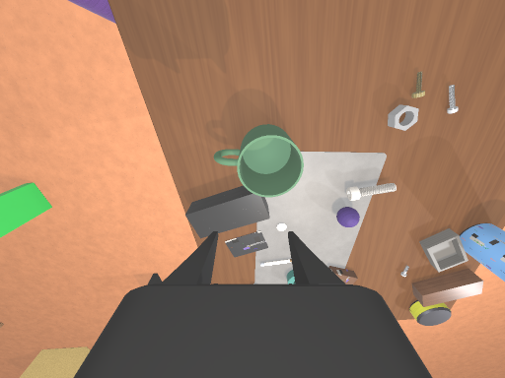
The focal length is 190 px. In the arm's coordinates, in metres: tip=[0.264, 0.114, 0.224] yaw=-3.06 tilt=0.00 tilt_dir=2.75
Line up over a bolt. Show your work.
Bolt: pixel (369, 190)
Going straight down, the gripper lands at: (252, 156)
Offset right in the image ~ 0.209 m
Offset up in the image ~ -0.058 m
Image right, in the arm's axes = (cos(yaw), sin(yaw)) = (cos(-3.06), sin(-3.06)) = (-0.997, -0.082)
Image up, in the arm's axes = (-sin(yaw), cos(yaw)) = (0.082, -0.997)
Move = offset right * image right + offset up * image up = 0.209 * (-0.997, -0.082) + (-0.058) * (0.082, -0.997) = (-0.213, 0.041) m
Target = tip + move = (0.264, 0.114) + (-0.213, 0.041) = (0.051, 0.155) m
Length of the move = sqrt((-0.213)**2 + 0.041**2) = 0.217 m
Already lined up (within 0.02 m)? 0.217 >= 0.02, so no
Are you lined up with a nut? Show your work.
Nut: pixel (406, 120)
Going straight down, the gripper lands at: (252, 156)
Offset right in the image ~ 0.238 m
Offset up in the image ~ 0.059 m
Image right, in the arm's axes = (cos(yaw), sin(yaw)) = (cos(-3.06), sin(-3.06)) = (-0.997, -0.082)
Image up, in the arm's axes = (-sin(yaw), cos(yaw)) = (0.082, -0.997)
Move = offset right * image right + offset up * image up = 0.238 * (-0.997, -0.082) + 0.059 * (0.082, -0.997) = (-0.232, -0.078) m
Target = tip + move = (0.264, 0.114) + (-0.232, -0.078) = (0.032, 0.036) m
Length of the move = sqrt((-0.232)**2 + (-0.078)**2) = 0.245 m
Lined up (within 0.02 m)? 0.245 >= 0.02, so no
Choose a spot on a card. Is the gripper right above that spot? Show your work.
Card: pixel (247, 244)
Going straight down, the gripper lands at: (252, 156)
Offset right in the image ~ -0.013 m
Offset up in the image ~ -0.206 m
Image right, in the arm's axes = (cos(yaw), sin(yaw)) = (cos(-3.06), sin(-3.06)) = (-0.997, -0.082)
Image up, in the arm's axes = (-sin(yaw), cos(yaw)) = (0.082, -0.997)
Move = offset right * image right + offset up * image up = -0.013 * (-0.997, -0.082) + (-0.206) * (0.082, -0.997) = (-0.004, 0.206) m
Target = tip + move = (0.264, 0.114) + (-0.004, 0.206) = (0.260, 0.320) m
Length of the move = sqrt((-0.004)**2 + 0.206**2) = 0.206 m
Lined up (within 0.02 m)? 0.206 >= 0.02, so no
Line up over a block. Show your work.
Block: pixel (227, 211)
Going straight down, the gripper lands at: (252, 156)
Offset right in the image ~ -0.044 m
Offset up in the image ~ -0.086 m
Image right, in the arm's axes = (cos(yaw), sin(yaw)) = (cos(-3.06), sin(-3.06)) = (-0.997, -0.082)
Image up, in the arm's axes = (-sin(yaw), cos(yaw)) = (0.082, -0.997)
Move = offset right * image right + offset up * image up = -0.044 * (-0.997, -0.082) + (-0.086) * (0.082, -0.997) = (0.037, 0.089) m
Target = tip + move = (0.264, 0.114) + (0.037, 0.089) = (0.301, 0.203) m
Length of the move = sqrt(0.037**2 + 0.089**2) = 0.096 m
Already lined up (within 0.02 m)? 0.096 >= 0.02, so no
